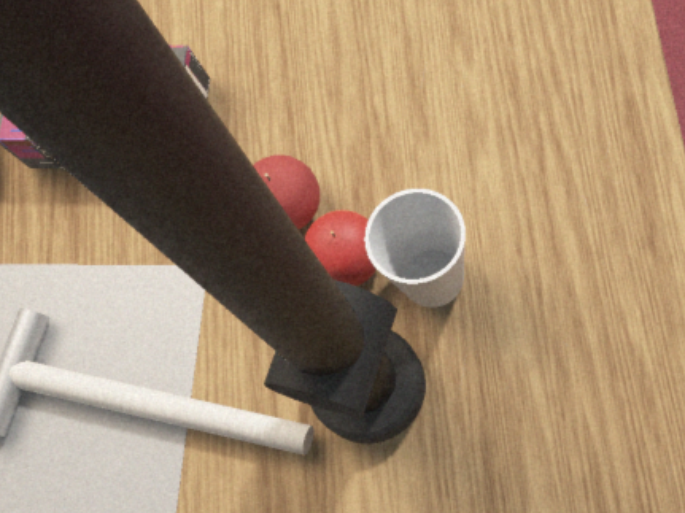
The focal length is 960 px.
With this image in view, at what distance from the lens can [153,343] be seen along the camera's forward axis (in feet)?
2.90

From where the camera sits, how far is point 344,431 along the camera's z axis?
78.5 centimetres

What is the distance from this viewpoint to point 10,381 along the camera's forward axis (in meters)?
0.88

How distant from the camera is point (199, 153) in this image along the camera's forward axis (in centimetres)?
36.9

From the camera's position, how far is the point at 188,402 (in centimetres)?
83.4

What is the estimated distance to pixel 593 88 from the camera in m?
0.88

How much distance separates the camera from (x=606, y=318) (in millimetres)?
801

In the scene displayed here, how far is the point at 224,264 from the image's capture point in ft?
1.45

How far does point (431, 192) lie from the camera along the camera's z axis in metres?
0.76
